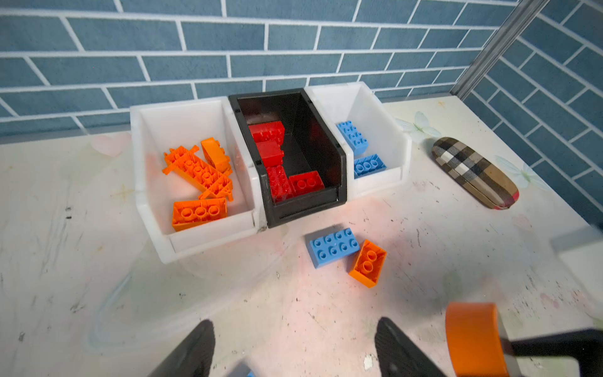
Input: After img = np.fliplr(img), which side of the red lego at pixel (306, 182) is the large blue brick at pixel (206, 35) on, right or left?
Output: right
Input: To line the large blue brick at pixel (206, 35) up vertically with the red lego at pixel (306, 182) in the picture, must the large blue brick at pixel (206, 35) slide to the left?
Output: no
